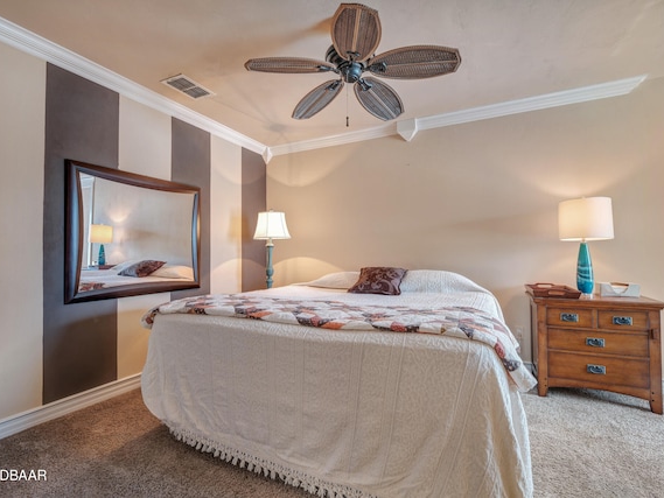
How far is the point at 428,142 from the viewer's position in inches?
124

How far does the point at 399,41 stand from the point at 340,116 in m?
1.09

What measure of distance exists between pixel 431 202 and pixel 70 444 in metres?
3.23

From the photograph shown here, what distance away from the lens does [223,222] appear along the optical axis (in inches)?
131

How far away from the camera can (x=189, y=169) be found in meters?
2.94

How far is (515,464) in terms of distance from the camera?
0.98 metres

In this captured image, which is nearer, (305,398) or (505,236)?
(305,398)

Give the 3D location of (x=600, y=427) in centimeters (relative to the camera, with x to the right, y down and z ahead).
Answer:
(159, 106, 188)

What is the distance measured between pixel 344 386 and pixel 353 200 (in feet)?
8.14

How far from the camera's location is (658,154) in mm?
2451

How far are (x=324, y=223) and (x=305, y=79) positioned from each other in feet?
5.25

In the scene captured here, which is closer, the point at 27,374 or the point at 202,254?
the point at 27,374

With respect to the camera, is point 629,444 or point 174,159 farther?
point 174,159

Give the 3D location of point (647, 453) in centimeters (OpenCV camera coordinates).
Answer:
(162, 105, 163)

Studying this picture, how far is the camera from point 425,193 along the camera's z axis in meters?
3.15

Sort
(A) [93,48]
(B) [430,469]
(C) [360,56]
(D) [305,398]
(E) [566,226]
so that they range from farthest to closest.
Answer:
(E) [566,226] → (A) [93,48] → (C) [360,56] → (D) [305,398] → (B) [430,469]

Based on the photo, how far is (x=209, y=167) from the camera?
3.16 m

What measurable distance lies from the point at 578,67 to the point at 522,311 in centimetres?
195

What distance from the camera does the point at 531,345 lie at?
2743 mm

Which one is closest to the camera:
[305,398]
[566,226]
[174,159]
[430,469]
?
[430,469]

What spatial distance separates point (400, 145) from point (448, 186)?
66cm

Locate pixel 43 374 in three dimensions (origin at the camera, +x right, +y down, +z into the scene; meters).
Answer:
(-1.83, 0.80, 1.92)

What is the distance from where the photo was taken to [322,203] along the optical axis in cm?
363
